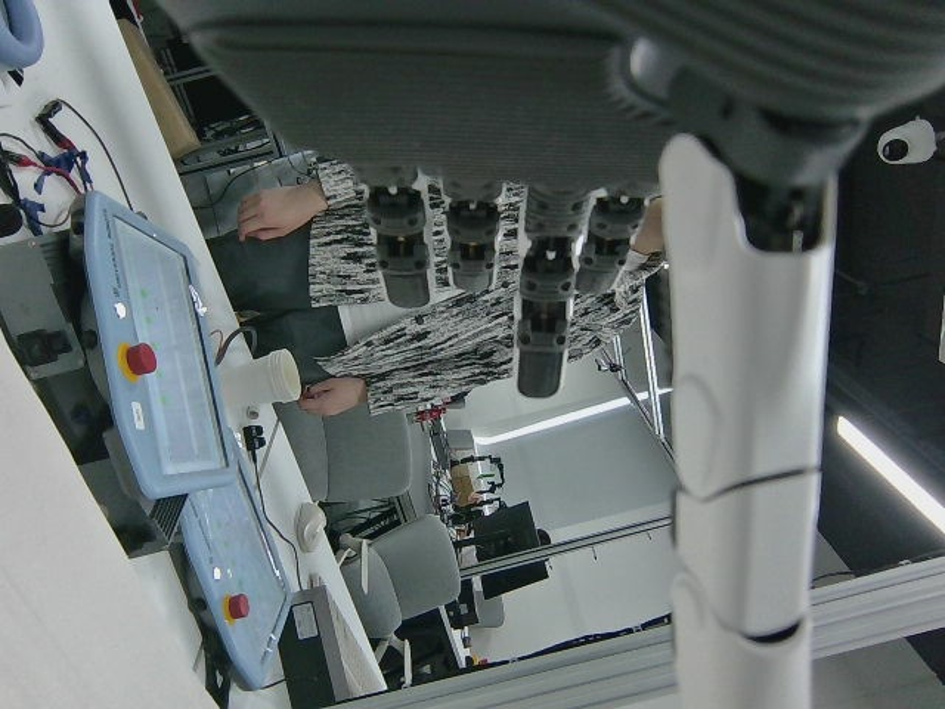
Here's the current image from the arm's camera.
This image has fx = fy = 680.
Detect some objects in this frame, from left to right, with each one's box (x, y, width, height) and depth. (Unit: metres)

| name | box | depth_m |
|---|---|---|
| light blue control panel | [83, 192, 155, 307] | 0.699 |
| light blue control panel | [180, 474, 111, 216] | 0.895 |
| gray office chair | [275, 402, 155, 100] | 2.069 |
| white computer mouse | [295, 502, 31, 50] | 1.304 |
| gray office chair | [341, 516, 120, 124] | 2.545 |

